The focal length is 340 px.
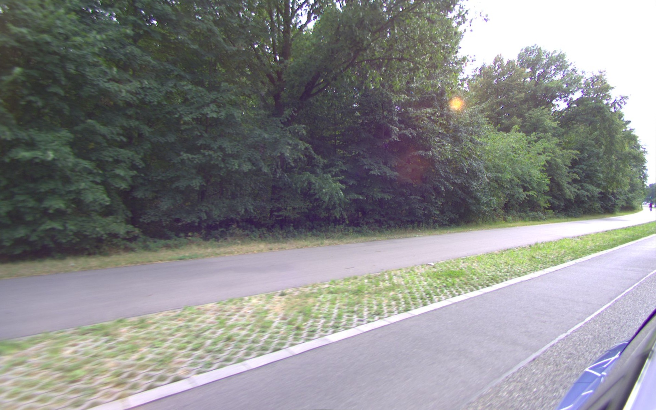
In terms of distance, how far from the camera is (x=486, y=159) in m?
19.5

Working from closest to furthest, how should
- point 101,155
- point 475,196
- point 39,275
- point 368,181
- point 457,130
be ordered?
point 39,275 → point 101,155 → point 368,181 → point 457,130 → point 475,196

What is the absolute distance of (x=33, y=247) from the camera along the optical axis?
8.89 m

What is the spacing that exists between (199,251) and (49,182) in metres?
3.61

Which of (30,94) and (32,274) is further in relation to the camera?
(30,94)

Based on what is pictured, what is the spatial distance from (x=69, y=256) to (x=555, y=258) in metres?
12.1

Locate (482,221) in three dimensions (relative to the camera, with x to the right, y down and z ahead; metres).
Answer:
(9.41, 1.14, 20.04)

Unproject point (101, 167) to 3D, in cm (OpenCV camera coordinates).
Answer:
(-590, -85, 901)

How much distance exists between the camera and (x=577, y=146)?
1355 inches

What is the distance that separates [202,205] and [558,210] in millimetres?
31583

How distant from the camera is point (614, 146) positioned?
37.4 metres

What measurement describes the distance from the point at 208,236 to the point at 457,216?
46.0ft

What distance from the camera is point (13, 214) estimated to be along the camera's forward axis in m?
7.53

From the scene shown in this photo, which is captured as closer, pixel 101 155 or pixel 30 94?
pixel 30 94

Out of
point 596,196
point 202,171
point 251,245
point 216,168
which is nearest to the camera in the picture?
point 251,245

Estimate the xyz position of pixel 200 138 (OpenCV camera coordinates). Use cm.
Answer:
(-383, -186, 1049)

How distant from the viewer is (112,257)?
25.8ft

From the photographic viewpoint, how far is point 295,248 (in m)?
9.87

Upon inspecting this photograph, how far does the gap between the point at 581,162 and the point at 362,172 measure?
30.9 meters

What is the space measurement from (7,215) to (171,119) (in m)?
4.98

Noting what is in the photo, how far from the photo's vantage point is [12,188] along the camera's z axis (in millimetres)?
7301

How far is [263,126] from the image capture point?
1223cm

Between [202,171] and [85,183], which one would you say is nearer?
[85,183]
